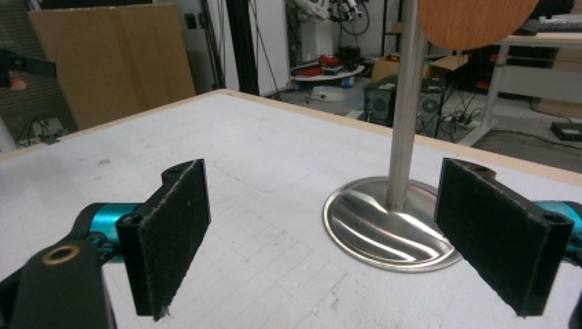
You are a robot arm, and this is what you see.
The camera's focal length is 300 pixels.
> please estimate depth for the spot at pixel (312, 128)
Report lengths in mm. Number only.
534
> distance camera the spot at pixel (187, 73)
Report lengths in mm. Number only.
1999
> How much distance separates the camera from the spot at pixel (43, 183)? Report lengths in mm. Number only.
438
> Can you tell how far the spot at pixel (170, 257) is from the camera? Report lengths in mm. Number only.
73
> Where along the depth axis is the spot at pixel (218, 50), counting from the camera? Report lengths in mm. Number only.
1539
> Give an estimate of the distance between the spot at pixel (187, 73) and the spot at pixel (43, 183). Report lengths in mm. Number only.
1718
